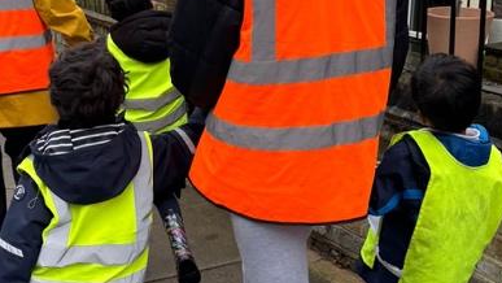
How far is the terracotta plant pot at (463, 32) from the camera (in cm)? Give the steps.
Edge pixels: (425, 35), (489, 35)
Physical span ≈ 30.3 cm
Span in the image = 489 - 425 = 64 px
Focal length ≈ 860 px
Distance from the camera = focal length · physical span / span in the image = 860 · 30.3 / 64 = 407.2 cm
